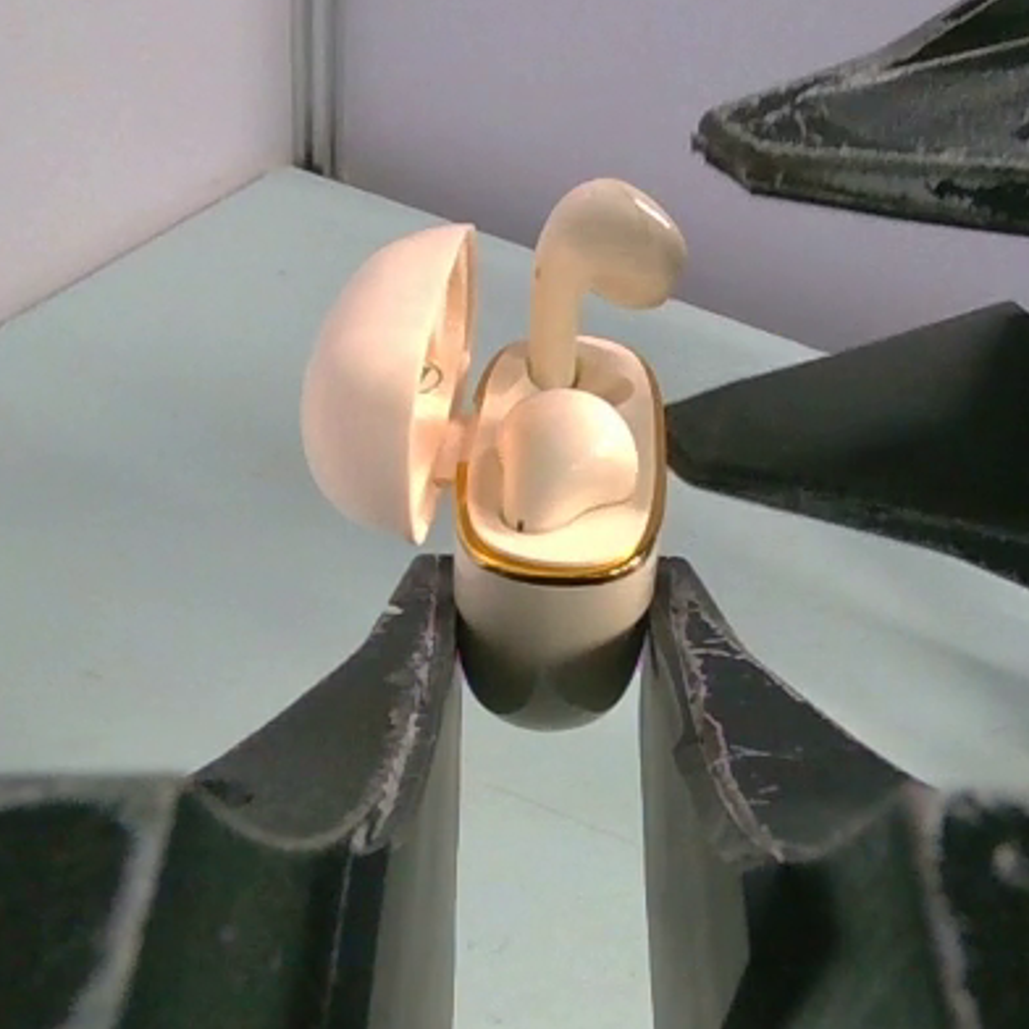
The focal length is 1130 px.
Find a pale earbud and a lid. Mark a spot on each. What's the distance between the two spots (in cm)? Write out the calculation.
Pale earbud: pixel (568, 452), depth ~ 11.8 cm
Lid: pixel (389, 360), depth ~ 11.3 cm
Offset across the image ~ 2.0 cm
Depth offset = 11.8 - 11.3 = 0.5 cm
Distance = sqrt(offset across the image**2 + depth offset**2) = sqrt(2.0**2 + 0.5**2) = 2.1 cm
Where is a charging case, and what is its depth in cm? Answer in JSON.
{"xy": [552, 586], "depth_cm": 11.5}
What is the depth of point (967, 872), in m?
0.036
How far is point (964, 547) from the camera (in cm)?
15.1
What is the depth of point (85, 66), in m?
0.704
